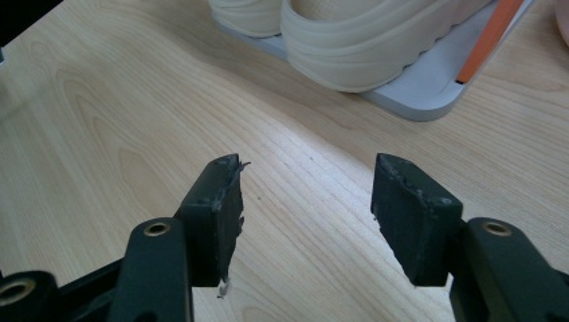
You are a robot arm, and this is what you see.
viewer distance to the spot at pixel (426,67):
8 inches
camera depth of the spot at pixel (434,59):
8 inches
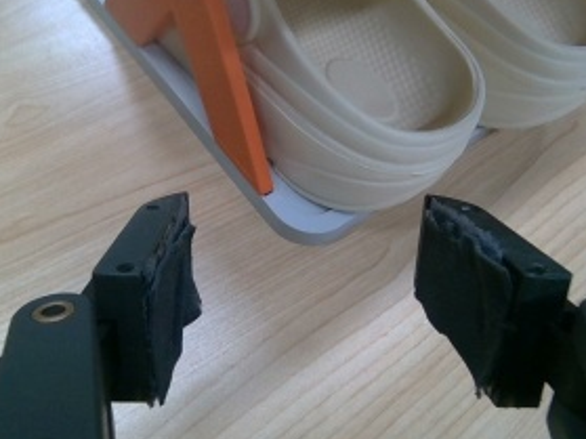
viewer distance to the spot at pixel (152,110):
9 inches
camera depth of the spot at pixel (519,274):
3 inches
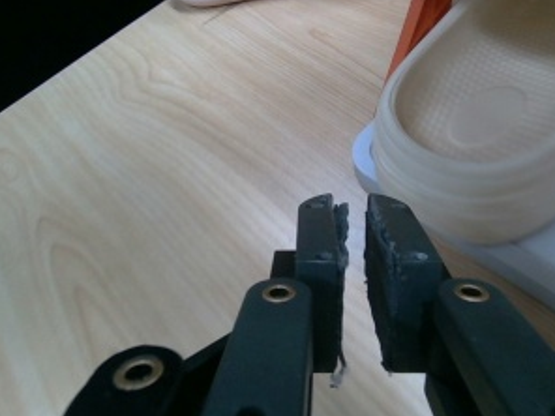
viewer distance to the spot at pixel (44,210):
11 inches
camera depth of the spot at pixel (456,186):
5 inches
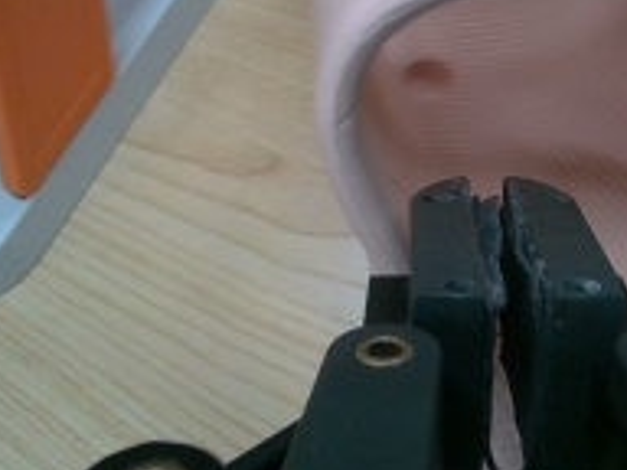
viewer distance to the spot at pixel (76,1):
7 inches
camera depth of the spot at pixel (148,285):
7 inches
